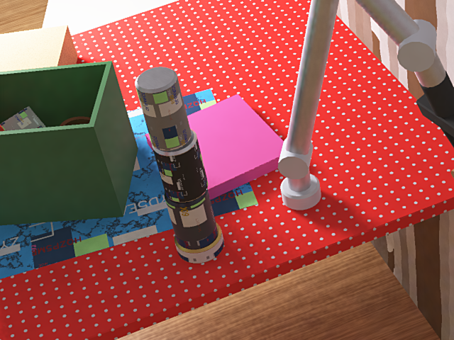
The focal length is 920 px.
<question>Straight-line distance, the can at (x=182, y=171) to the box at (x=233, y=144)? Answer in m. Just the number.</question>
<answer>0.34</answer>
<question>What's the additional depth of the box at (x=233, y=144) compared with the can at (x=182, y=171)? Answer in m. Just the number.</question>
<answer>0.33</answer>
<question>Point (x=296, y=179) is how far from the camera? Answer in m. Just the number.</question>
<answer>1.64</answer>
